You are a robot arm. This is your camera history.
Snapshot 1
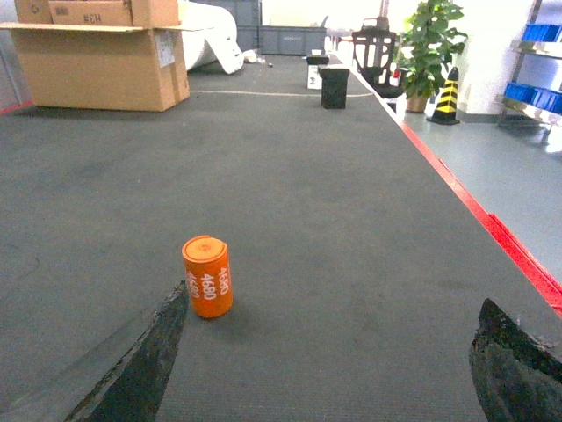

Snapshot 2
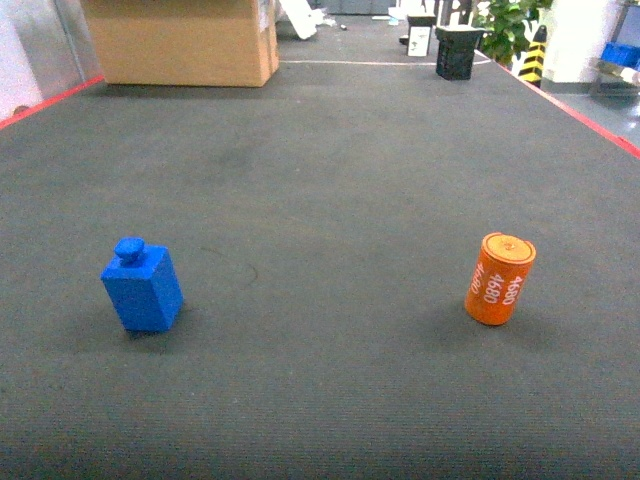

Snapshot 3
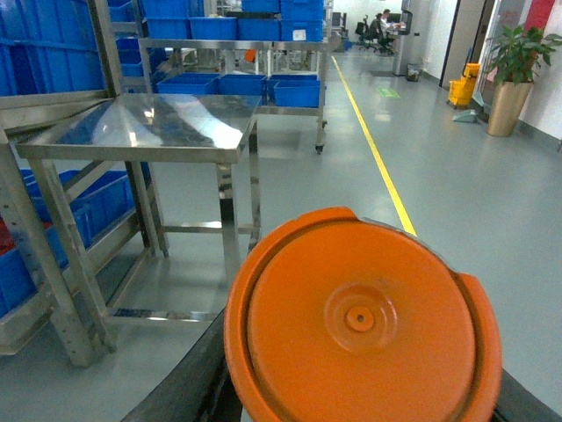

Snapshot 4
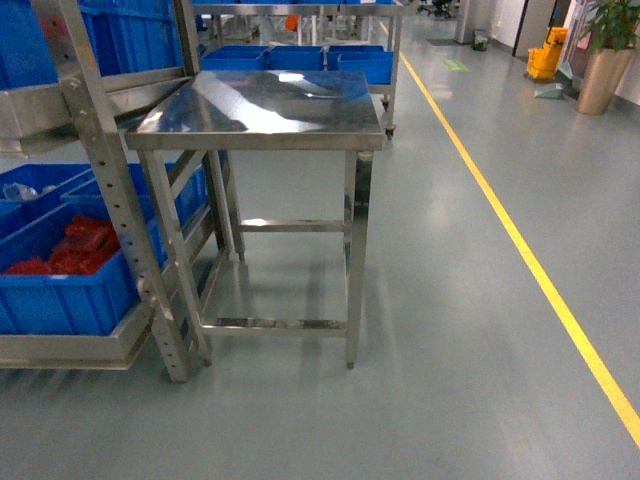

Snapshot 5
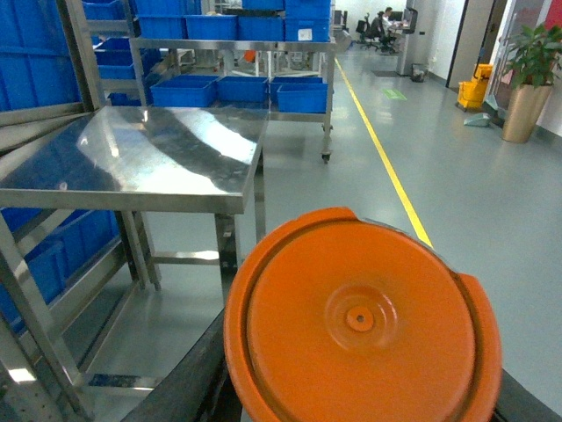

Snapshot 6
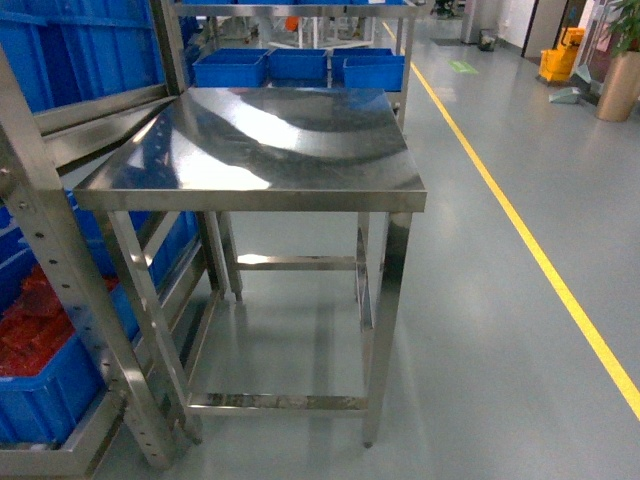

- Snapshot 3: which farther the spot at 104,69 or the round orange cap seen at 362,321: The spot at 104,69
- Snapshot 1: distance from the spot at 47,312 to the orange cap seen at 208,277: 20 centimeters
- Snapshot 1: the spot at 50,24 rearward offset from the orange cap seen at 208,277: 73 centimeters
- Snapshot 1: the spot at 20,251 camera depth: 49 centimeters
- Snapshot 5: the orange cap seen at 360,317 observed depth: 7 centimeters
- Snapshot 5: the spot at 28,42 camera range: 93 centimeters
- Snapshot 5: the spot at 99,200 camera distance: 65 centimeters
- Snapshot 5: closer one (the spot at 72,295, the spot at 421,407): The spot at 421,407
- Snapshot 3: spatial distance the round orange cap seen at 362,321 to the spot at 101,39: 150 centimeters
